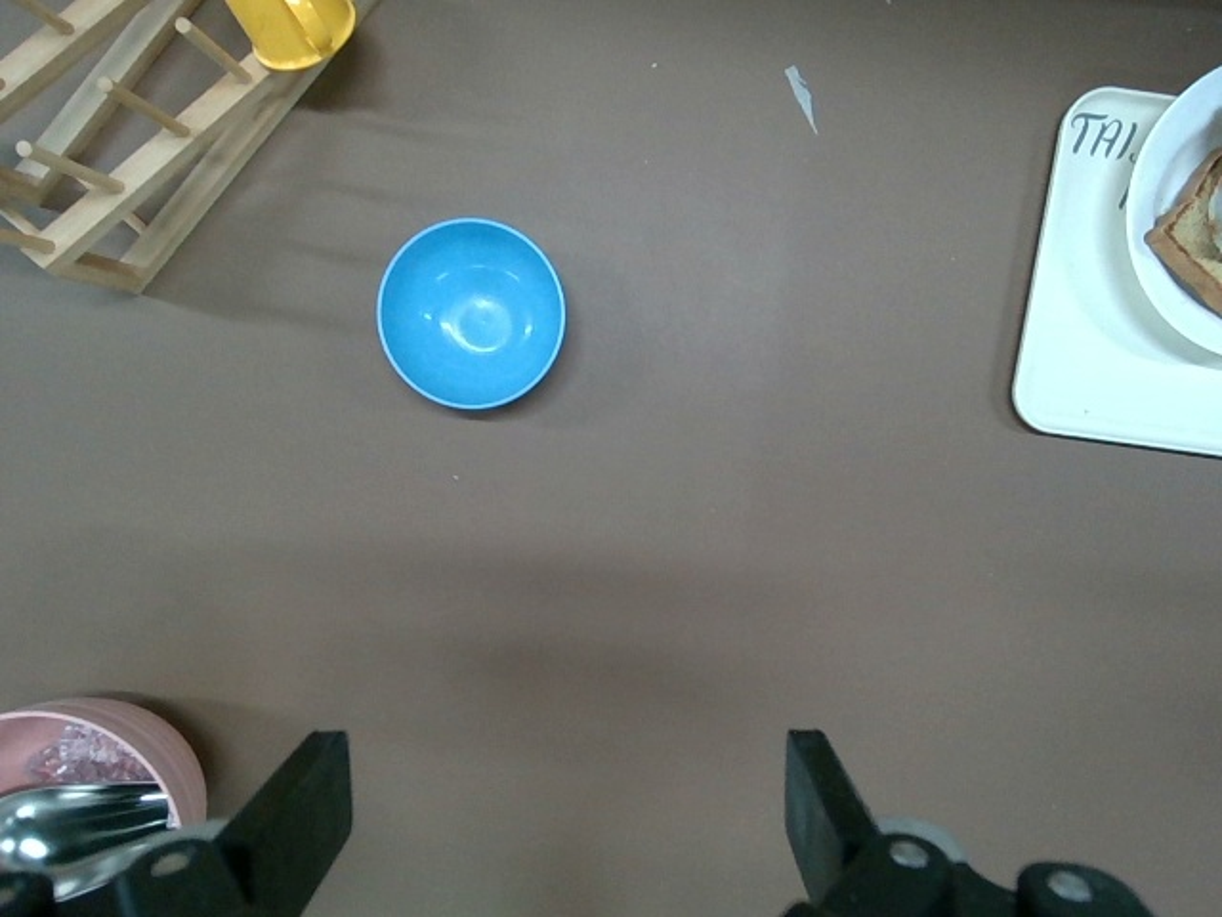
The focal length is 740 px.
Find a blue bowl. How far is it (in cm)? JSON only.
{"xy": [468, 297], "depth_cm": 56.6}
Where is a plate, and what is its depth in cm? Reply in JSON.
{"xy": [1186, 134], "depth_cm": 56.9}
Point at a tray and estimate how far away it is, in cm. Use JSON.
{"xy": [1104, 373], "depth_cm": 58.7}
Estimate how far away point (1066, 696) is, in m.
0.612
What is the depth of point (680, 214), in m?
0.576
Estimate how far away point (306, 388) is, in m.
0.585
